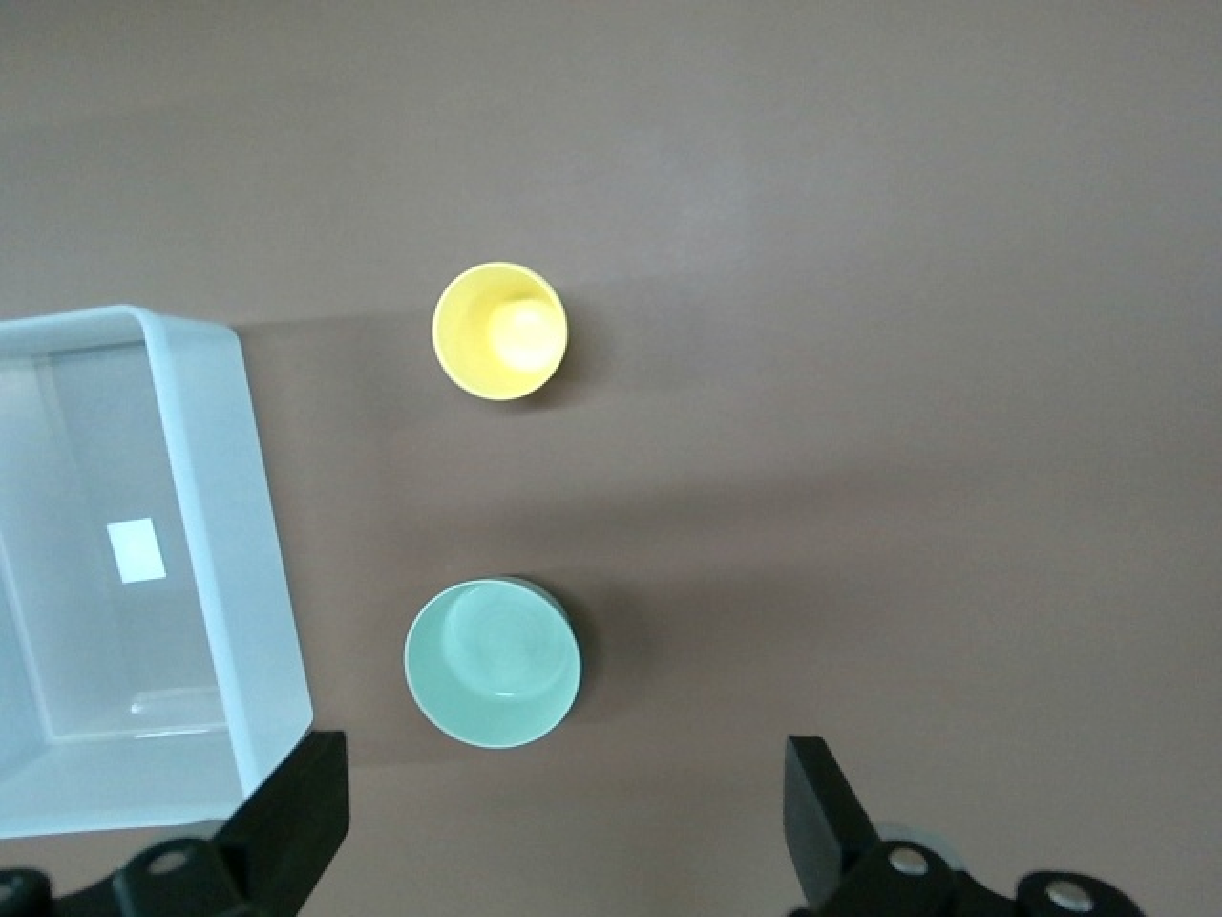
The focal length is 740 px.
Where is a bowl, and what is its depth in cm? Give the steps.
Location: (489, 650)
Edges: (405, 662), (579, 662)
Apparent size = 579 - 405 = 174 px
Physical size ~ 12.0 cm
Distance = focal length * physical size / apparent size = 740 * 12.0 / 174 = 51.0 cm
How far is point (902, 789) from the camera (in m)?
0.532
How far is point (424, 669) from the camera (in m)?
0.517
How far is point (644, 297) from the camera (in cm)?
48.5
